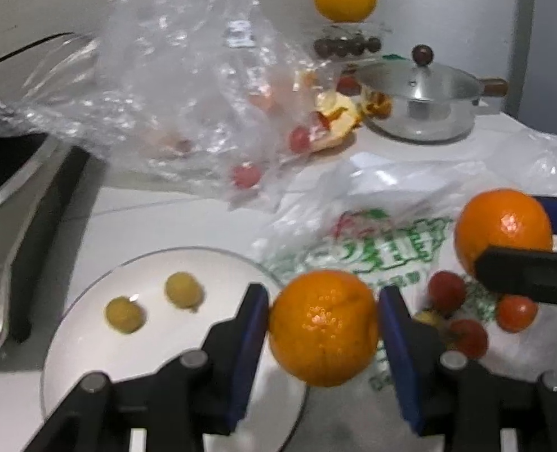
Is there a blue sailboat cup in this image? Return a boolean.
False
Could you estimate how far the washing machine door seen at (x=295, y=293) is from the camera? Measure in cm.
I can't spot any washing machine door.
